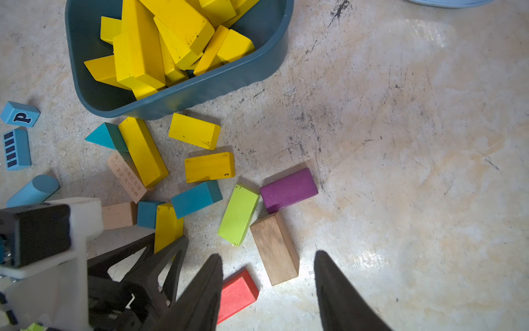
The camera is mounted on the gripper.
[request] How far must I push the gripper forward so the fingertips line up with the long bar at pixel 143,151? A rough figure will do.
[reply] 6 in.
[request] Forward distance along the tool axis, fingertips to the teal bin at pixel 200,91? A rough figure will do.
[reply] 6 in.
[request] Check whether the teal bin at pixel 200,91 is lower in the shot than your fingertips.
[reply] No.
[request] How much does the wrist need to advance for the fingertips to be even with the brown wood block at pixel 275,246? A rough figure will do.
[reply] 3 in.
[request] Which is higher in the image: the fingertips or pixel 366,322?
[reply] The fingertips.
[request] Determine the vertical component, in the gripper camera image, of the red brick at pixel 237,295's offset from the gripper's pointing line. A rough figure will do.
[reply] 5 in down.
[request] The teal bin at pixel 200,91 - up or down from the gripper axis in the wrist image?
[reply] Up.
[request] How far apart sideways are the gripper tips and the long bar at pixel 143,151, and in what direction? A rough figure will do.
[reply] 6 in left.
